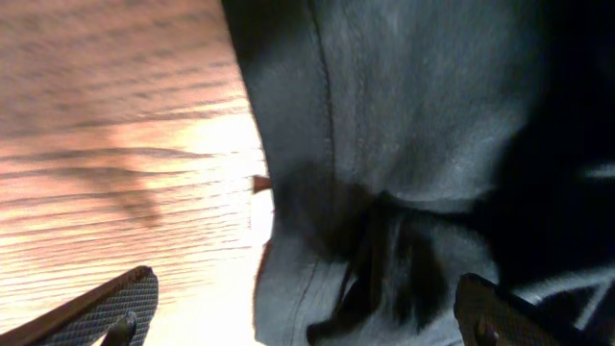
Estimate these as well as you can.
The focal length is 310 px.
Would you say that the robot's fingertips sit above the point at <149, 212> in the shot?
no
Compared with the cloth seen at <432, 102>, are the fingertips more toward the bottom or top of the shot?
bottom
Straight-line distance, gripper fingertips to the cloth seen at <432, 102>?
6.5 cm
